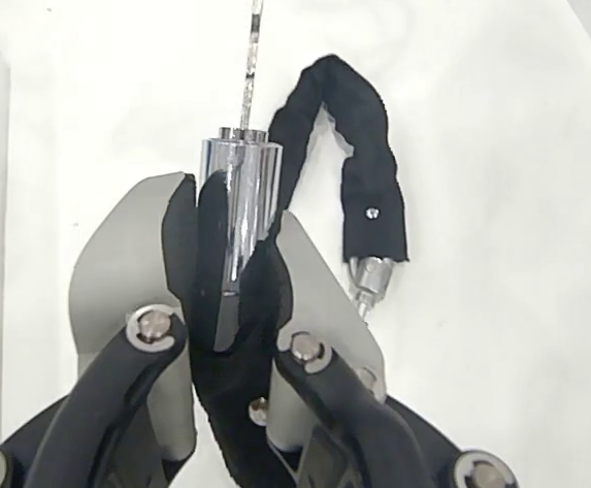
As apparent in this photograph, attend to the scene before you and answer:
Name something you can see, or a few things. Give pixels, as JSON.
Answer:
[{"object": "thin metal key", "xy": [255, 31]}]

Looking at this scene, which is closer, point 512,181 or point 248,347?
point 248,347

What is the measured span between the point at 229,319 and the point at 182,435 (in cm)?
2.6

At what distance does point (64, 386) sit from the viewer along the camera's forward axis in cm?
25.0

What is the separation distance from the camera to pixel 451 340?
0.261 m

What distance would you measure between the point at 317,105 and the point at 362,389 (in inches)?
9.06

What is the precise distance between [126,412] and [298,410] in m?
0.028

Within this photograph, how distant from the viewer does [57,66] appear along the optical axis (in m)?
0.314

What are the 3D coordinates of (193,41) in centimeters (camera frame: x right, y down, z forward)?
(-6.8, -13.6, 32.0)

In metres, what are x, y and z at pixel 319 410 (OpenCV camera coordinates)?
(0.004, 0.026, 0.078)

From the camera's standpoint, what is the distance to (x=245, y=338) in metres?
0.109

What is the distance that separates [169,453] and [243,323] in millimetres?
30

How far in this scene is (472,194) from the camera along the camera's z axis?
287mm

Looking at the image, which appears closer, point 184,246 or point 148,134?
point 184,246

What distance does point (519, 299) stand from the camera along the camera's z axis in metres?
0.268

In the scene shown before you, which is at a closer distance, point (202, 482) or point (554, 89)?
point (202, 482)

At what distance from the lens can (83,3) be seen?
331mm

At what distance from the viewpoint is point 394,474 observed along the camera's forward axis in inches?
2.75
